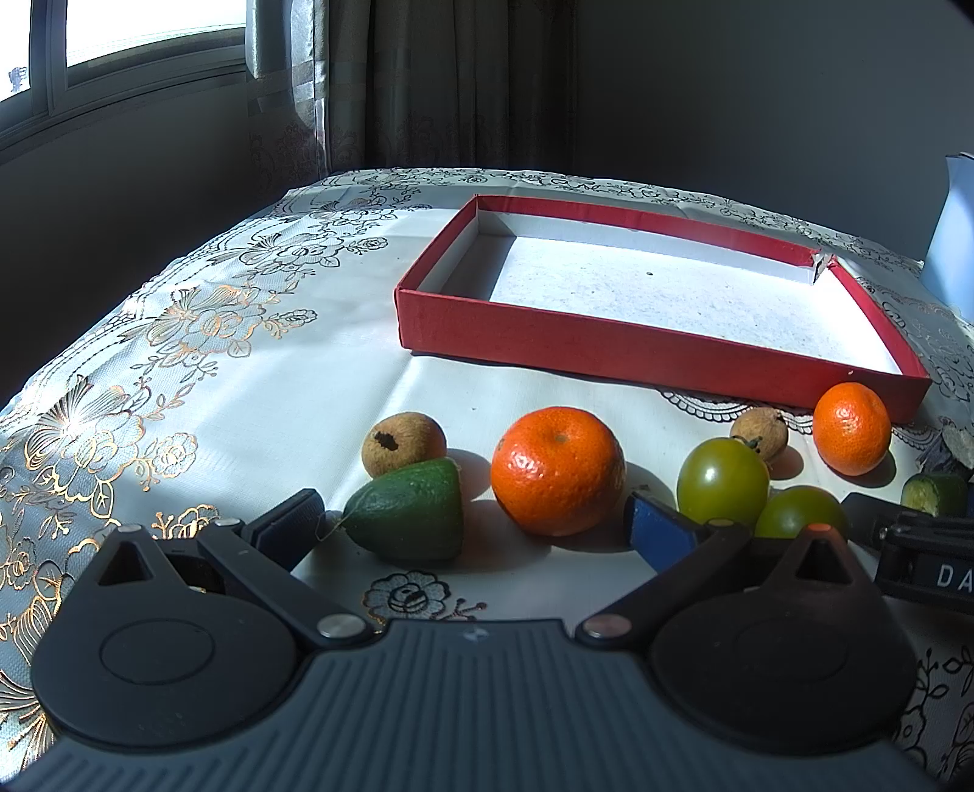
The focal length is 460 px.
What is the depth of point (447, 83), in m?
0.724
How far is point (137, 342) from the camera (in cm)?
24.3
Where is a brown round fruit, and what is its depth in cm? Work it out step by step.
Position in the image: (402, 441)
Endpoints: (361, 453), (440, 428)
Apparent span = sqrt((440 - 361)^2 + (453 - 428)^2) = 83 px
True span: about 2.9 cm
Distance = focal length * true span / apparent span = 460 * 2.9 / 83 = 16.1 cm
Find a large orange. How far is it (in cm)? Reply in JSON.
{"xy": [557, 469], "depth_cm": 13.2}
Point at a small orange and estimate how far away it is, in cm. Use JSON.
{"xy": [853, 426], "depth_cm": 14.6}
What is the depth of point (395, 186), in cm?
49.6
